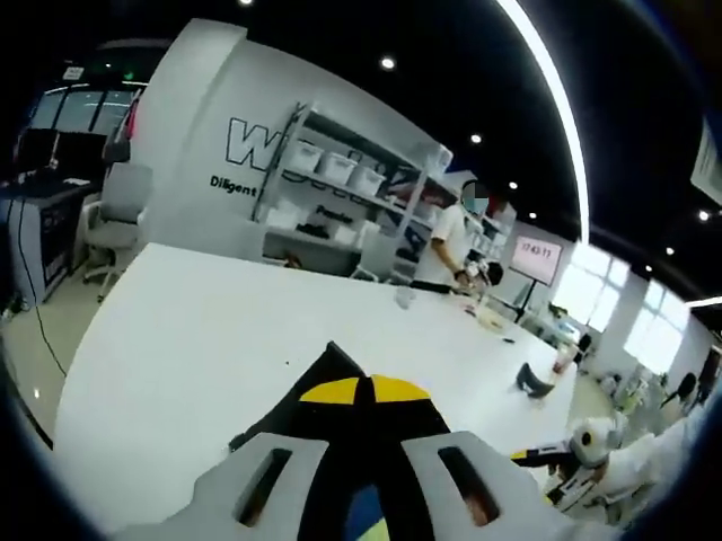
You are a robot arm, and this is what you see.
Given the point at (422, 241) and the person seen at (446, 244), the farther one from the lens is the point at (422, 241).
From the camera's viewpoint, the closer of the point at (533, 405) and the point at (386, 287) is the point at (533, 405).
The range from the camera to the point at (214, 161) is 1.89 metres.
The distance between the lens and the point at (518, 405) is 0.56 metres.
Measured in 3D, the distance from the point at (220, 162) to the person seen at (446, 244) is 2.27 metres.
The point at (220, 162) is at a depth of 1.93 metres.
